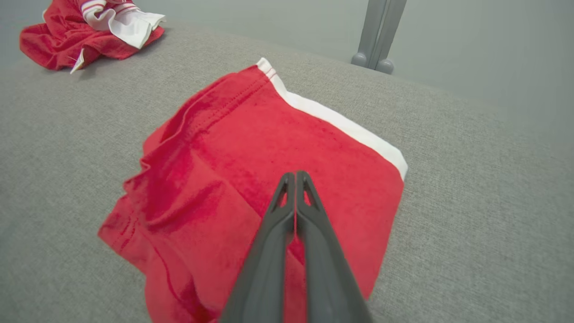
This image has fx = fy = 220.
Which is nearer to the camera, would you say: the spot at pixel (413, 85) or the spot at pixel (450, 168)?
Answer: The spot at pixel (450, 168)
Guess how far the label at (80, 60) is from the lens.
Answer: 27.0 centimeters
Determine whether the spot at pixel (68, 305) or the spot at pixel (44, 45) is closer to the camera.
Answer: The spot at pixel (68, 305)
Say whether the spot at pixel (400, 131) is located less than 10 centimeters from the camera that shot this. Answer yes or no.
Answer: No
